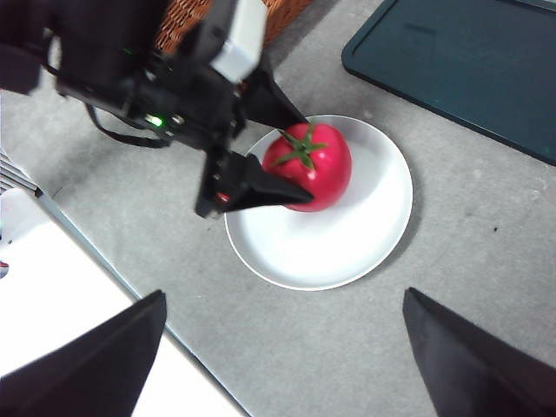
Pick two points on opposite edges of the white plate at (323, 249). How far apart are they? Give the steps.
Physical size ≈ 17.9 cm
Opposite edges: (268, 280), (389, 139)
Apparent size = √((389 - 268)² + (280 - 139)²) = 186 px
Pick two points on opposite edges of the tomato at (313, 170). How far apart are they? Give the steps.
Physical size ≈ 7.6 cm
Opposite edges: (288, 128), (334, 204)
Apparent size = √((334 - 288)² + (204 - 128)²) = 89 px
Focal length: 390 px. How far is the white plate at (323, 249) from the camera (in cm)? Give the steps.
Distance from the camera = focal length × physical size / apparent size = 390 × 17.9 / 186 = 37.5 cm
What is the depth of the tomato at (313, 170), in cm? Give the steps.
Distance from the camera = focal length × physical size / apparent size = 390 × 7.6 / 89 = 33.3 cm
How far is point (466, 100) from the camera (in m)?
0.387
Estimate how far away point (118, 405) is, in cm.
9.4
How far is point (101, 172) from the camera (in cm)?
49.9
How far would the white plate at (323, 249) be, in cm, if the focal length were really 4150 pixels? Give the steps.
Distance from the camera = focal length × physical size / apparent size = 4150 × 17.9 / 186 = 399.4 cm
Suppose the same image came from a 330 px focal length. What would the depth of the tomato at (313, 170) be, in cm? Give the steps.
Distance from the camera = focal length × physical size / apparent size = 330 × 7.6 / 89 = 28.2 cm
